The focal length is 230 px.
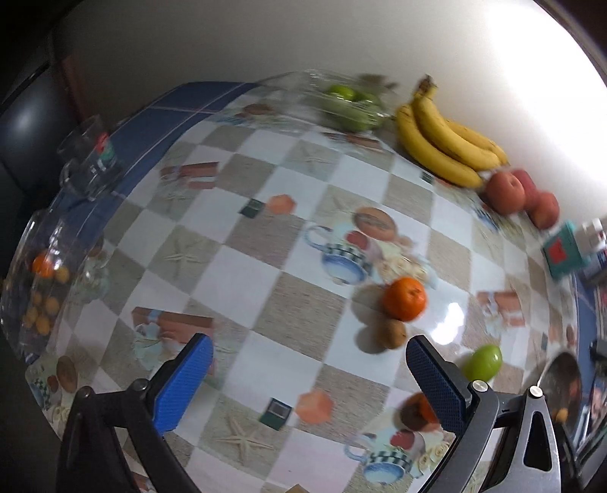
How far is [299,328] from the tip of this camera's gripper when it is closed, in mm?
67

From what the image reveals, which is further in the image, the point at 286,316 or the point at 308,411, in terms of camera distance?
the point at 286,316

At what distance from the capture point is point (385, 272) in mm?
222

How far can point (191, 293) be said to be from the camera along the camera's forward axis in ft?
0.653

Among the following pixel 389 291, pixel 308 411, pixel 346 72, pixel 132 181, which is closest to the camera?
pixel 308 411

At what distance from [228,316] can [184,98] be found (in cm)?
51.2

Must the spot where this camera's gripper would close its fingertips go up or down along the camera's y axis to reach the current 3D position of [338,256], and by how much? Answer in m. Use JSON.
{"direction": "up", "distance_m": 0.045}

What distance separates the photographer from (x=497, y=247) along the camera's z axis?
9.80 inches

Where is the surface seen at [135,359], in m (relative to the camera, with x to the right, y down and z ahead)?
(-0.164, 0.088, 0.165)

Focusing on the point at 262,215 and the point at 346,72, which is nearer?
the point at 262,215

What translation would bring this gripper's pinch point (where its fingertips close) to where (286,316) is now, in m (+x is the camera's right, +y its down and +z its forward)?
(-0.018, 0.008, 0.067)

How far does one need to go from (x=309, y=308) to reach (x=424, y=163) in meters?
0.269

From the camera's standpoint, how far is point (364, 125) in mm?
298

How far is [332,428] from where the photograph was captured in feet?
0.520

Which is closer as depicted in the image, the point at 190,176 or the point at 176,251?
the point at 176,251

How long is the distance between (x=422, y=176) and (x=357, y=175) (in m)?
0.103

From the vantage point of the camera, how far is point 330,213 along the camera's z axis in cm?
24.7

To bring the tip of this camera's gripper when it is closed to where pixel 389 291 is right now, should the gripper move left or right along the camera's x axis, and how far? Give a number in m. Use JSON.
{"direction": "right", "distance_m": 0.071}

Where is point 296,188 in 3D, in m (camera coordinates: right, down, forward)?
(-0.013, -0.091, 0.258)

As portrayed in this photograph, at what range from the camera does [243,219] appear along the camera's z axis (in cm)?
23.6

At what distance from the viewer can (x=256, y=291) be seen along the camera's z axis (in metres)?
0.205

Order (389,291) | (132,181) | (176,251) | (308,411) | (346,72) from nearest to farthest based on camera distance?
1. (308,411)
2. (389,291)
3. (176,251)
4. (132,181)
5. (346,72)

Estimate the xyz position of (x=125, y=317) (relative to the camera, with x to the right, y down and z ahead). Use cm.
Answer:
(-18.6, 5.1, 18.0)

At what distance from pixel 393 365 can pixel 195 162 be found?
13.23 inches

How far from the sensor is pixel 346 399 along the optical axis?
0.559 ft

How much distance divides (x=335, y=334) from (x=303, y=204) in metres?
0.140

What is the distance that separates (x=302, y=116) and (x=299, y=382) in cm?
37.8
